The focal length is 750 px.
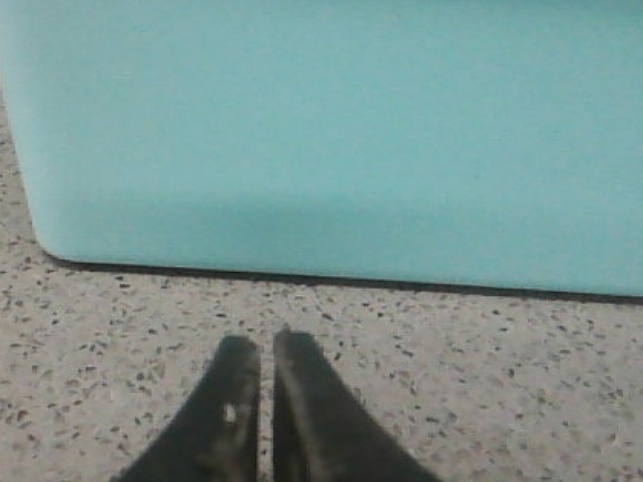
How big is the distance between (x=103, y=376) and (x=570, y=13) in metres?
0.12

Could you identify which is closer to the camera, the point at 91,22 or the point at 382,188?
the point at 91,22

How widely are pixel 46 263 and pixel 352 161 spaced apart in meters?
0.09

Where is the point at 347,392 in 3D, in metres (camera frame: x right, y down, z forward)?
(0.003, 0.019, 0.095)

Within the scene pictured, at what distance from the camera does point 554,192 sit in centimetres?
18.0

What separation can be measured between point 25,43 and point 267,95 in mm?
50

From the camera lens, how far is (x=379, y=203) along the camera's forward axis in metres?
0.18

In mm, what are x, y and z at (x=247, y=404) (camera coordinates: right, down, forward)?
(-9, 19, 89)

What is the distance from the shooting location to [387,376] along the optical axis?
18.0 centimetres

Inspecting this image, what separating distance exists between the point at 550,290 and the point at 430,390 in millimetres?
54

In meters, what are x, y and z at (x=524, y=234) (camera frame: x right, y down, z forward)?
(0.049, -0.002, 0.189)

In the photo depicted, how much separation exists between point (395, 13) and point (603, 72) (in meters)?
0.05

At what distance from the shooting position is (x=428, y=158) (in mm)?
171

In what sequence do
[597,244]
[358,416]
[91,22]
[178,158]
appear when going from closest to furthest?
[358,416], [91,22], [178,158], [597,244]

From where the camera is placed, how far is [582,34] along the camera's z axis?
0.502 ft

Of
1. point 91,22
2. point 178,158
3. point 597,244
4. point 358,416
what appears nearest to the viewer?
point 358,416

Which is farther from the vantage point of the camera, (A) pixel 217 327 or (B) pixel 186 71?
(A) pixel 217 327

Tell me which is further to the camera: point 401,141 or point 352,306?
point 352,306

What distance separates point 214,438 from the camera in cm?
8.1

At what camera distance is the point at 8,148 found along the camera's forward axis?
0.759ft

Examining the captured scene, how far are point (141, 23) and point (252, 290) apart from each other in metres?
0.08

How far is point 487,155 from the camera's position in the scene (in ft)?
0.56

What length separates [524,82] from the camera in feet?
0.52
